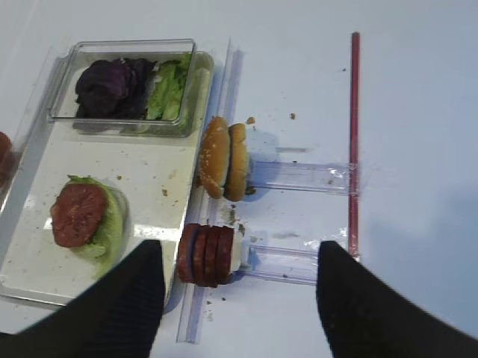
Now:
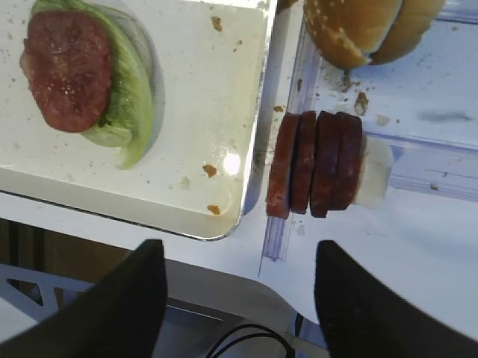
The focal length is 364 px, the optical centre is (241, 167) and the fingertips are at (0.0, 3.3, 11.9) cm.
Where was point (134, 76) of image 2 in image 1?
[114, 216]
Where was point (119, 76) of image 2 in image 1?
[106, 217]
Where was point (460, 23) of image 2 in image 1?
[284, 189]
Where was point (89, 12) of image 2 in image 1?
[96, 184]
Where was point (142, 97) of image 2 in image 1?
[116, 228]
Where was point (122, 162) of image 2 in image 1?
[96, 273]
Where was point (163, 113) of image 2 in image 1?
[127, 242]
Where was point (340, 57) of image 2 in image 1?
[212, 190]
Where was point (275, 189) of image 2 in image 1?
[181, 252]
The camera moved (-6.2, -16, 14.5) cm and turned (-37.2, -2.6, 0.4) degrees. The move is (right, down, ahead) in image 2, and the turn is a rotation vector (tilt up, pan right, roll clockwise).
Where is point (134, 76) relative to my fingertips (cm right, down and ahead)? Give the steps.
Match in image 1: (114, 216)
Lens distortion: small
Without the rotation = (114, 216) rotated by (37.2, 2.6, -0.4) degrees = (116, -37)
Parallax in y = -37 − 76 = -113 px
Pixels from centre = -37 − 167 = -204 px
Depth = (focal length × move down − pixels from centre × move ahead) ÷ parallax = (364 × (-16) − (-204) × 14.5) ÷ (-113) = (-5824 − (-2958)) ÷ (-113) = -2866 ÷ (-113) = 25.4 cm
Right of the camera = (x − centre x) × depth ÷ focal length = (134 − 241) × 25.4 ÷ 364 = -7.5 cm
Down from the camera = (y − centre y) × depth ÷ focal length = (76 − 167) × 25.4 ÷ 364 = -6.4 cm
From the fingertips = (right, down, depth) − fingertips = (-7.5, -6.4, 25.4) − (0.0, 3.3, 11.9) = (-7.5, -9.7, 13.5) cm
Between the fingers? no
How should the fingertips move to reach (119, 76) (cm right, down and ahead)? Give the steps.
Match in image 1: (106, 217)
Lens distortion: small
Without the rotation = (106, 217) rotated by (37.2, 2.6, -0.4) degrees = (108, -36)
Parallax in y = -36 − 76 = -112 px
Pixels from centre = -36 − 167 = -203 px
Depth = (focal length × move down − pixels from centre × move ahead) ÷ parallax = (364 × (-16) − (-203) × 14.5) ÷ (-112) = (-5824 − (-2943.5)) ÷ (-112) = -2880.5 ÷ (-112) = 25.7 cm
Right of the camera = (x − centre x) × depth ÷ focal length = (119 − 241) × 25.7 ÷ 364 = -8.6 cm
Down from the camera = (y − centre y) × depth ÷ focal length = (76 − 167) × 25.7 ÷ 364 = -6.4 cm
From the fingertips = (right, down, depth) − fingertips = (-8.6, -6.4, 25.7) − (0.0, 3.3, 11.9) = (-8.6, -9.7, 13.8) cm
Between the fingers? no
